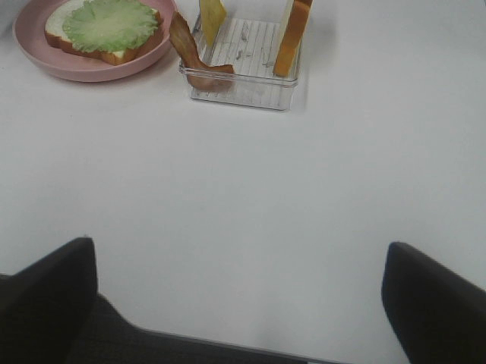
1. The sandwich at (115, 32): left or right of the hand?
left
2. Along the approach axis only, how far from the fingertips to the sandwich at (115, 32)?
about 0.407 meters
